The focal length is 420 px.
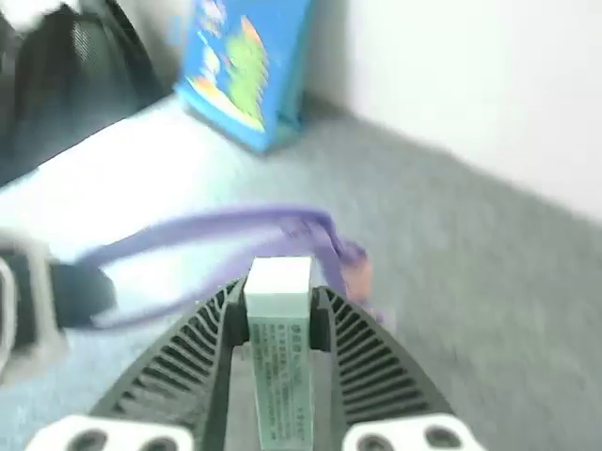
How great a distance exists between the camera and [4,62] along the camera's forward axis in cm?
68.5

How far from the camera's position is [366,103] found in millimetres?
552

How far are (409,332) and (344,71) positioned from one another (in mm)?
348

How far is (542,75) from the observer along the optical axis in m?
0.386

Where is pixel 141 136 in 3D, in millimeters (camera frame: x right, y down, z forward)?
(-237, -126, 600)

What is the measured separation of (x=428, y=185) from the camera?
18.65 inches

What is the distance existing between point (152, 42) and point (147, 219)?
53.1 centimetres

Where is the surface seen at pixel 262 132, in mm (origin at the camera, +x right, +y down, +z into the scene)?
(-59, -117, 528)

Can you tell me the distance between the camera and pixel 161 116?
0.631 metres

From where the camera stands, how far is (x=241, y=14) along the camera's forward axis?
520mm

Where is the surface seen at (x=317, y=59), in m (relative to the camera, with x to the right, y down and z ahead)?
(0.010, -0.223, 0.570)

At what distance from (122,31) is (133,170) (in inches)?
12.95

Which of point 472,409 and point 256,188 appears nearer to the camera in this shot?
point 472,409

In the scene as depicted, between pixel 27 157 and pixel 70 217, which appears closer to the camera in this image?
pixel 70 217

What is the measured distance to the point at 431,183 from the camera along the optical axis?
47.6cm

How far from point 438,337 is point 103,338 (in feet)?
0.960

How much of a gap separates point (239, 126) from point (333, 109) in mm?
137

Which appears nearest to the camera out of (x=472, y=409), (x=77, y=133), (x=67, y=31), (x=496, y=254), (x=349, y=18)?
(x=472, y=409)

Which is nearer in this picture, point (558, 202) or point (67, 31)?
point (558, 202)

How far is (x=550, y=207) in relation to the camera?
436 mm

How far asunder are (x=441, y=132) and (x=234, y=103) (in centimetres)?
26.3

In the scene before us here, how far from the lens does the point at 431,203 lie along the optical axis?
0.455m

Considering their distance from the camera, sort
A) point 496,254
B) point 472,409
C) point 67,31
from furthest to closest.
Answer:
point 67,31, point 496,254, point 472,409
